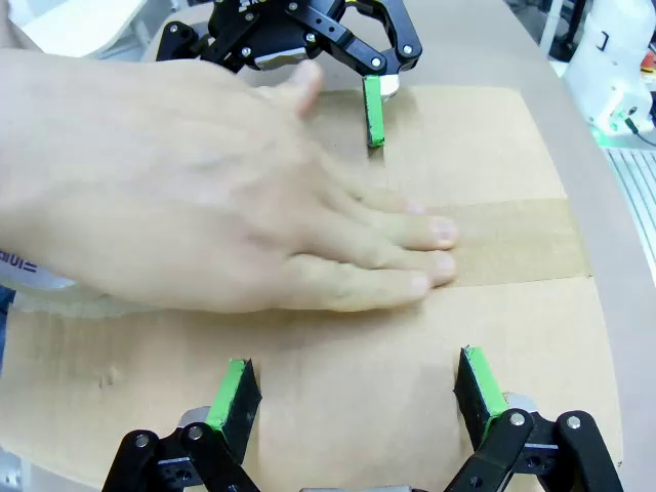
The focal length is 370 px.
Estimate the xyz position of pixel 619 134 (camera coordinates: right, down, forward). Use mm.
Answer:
(508, -203, 483)

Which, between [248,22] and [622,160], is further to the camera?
[622,160]

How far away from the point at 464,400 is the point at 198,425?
96 mm

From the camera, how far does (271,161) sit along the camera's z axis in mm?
116

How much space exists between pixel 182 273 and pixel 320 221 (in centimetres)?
5.0

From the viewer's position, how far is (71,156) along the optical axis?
8.4 centimetres

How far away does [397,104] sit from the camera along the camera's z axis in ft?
0.74

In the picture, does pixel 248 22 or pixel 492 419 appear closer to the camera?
pixel 492 419

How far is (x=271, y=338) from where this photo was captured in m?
0.16

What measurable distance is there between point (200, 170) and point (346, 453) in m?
0.12

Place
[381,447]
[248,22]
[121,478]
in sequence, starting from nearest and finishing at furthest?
1. [121,478]
2. [381,447]
3. [248,22]

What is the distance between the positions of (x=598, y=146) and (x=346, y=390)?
0.39 meters

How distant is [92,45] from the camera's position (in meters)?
0.55

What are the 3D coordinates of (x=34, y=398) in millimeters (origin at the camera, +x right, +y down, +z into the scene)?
(-167, 83, 152)

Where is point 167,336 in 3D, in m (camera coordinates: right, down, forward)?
(-0.077, 0.041, 0.165)

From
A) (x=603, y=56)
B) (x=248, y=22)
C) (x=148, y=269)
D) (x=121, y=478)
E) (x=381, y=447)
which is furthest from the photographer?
(x=603, y=56)

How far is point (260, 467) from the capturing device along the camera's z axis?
0.442 ft

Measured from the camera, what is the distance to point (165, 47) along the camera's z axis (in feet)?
0.65

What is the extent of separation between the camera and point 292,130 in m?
0.12

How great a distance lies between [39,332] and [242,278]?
0.16 m

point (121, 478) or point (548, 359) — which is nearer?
point (121, 478)

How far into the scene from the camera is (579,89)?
479 mm

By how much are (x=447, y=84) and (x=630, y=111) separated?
396mm
